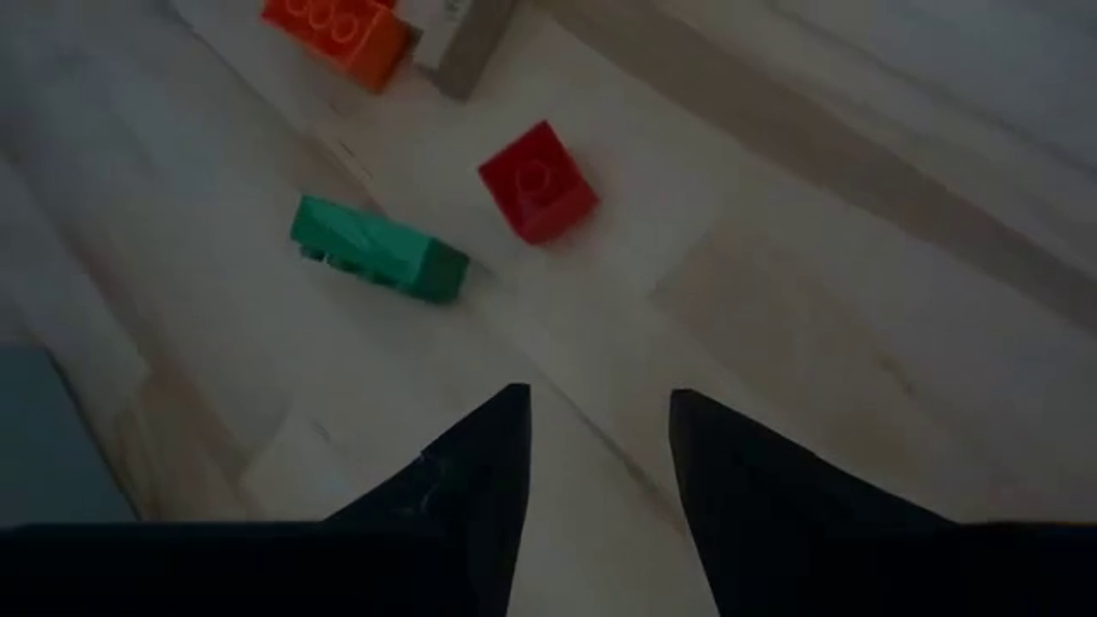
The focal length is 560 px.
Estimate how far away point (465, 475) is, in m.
0.069
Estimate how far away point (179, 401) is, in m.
0.268
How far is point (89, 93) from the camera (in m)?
0.322
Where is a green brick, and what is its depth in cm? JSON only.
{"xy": [367, 245], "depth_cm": 20.8}
